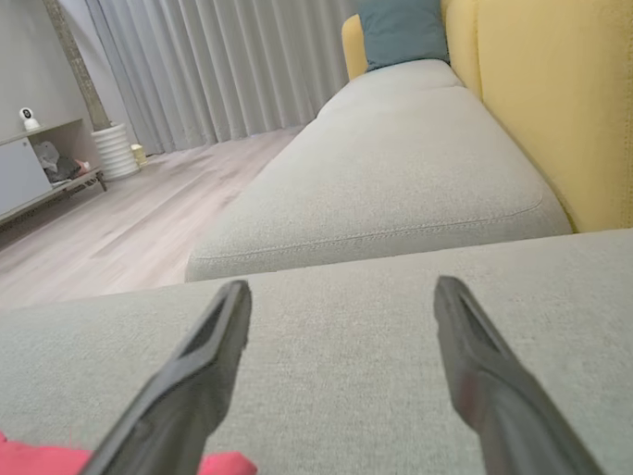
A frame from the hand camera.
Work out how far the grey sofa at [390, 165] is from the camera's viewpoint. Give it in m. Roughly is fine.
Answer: Looks like 0.75 meters.
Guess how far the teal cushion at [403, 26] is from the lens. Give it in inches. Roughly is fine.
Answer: About 100 inches.
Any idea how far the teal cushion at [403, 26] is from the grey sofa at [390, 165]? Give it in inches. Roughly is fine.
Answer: Looks like 83 inches.
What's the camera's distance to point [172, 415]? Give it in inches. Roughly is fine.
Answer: About 3 inches.
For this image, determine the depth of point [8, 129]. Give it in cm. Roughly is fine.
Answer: I'd say 288 centimeters.
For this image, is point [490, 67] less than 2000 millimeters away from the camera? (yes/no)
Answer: Yes
